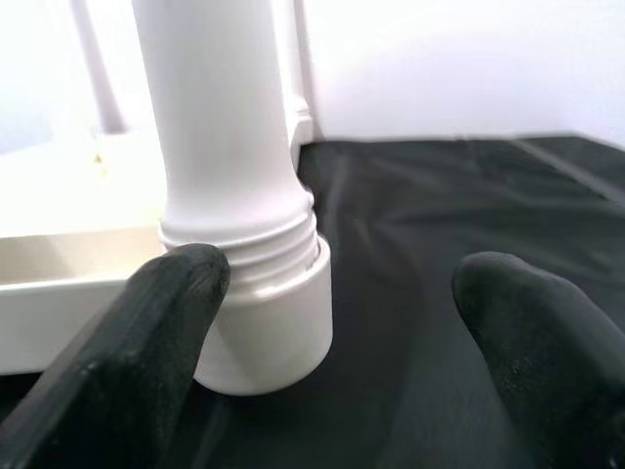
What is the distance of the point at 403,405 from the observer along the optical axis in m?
0.134

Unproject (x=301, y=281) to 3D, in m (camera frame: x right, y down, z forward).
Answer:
(-0.003, 0.016, 0.120)

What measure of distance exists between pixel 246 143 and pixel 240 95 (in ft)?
0.041

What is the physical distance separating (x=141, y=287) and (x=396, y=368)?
106 mm

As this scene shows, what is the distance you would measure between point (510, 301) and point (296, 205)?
0.213 feet

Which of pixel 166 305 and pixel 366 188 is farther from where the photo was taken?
pixel 366 188

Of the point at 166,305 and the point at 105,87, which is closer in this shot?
the point at 166,305

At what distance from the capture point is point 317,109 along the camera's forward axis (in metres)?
0.628

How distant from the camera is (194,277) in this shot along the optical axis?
80 millimetres

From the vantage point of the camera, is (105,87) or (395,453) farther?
(105,87)

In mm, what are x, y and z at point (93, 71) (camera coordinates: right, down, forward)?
(-362, -259, 656)

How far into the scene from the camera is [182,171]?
0.361 feet

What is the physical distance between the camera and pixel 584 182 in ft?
1.116

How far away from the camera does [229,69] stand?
10.1 centimetres

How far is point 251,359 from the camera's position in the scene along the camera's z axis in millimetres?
121

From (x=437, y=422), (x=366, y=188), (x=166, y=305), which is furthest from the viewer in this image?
(x=366, y=188)

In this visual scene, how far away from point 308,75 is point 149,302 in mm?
600

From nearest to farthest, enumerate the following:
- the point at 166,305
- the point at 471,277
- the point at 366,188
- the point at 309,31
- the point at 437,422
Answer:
the point at 166,305, the point at 471,277, the point at 437,422, the point at 366,188, the point at 309,31

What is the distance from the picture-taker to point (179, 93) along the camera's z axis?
3.98 inches

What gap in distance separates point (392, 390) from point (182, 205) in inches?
3.71

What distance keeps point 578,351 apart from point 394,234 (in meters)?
0.219

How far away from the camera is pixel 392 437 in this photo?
0.125m

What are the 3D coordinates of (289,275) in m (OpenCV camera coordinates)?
(-0.007, 0.014, 0.119)
